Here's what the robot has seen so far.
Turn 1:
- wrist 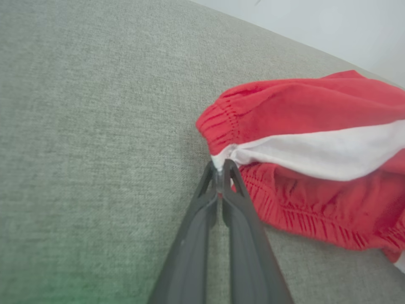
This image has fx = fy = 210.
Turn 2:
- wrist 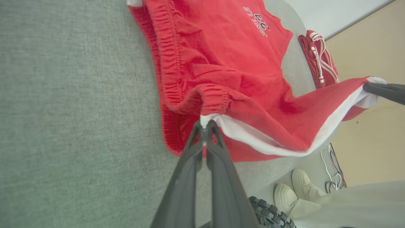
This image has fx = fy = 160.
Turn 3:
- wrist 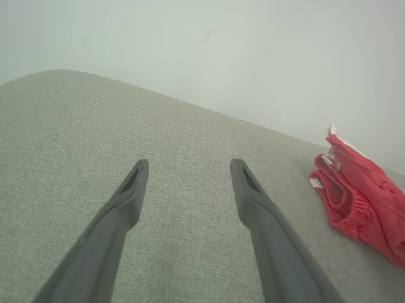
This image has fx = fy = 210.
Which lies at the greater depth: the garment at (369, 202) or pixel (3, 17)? pixel (3, 17)
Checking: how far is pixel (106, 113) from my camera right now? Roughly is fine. 12 inches
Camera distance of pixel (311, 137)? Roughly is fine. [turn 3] 27 inches
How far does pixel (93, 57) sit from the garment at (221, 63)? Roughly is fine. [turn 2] 5 inches
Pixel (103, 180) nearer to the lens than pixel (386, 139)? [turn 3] yes
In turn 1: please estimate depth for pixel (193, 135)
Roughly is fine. 5 inches
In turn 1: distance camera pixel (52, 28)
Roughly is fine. 5 inches
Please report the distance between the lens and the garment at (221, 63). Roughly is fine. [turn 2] 7 inches
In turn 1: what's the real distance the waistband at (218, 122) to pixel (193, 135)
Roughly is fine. 1 inch
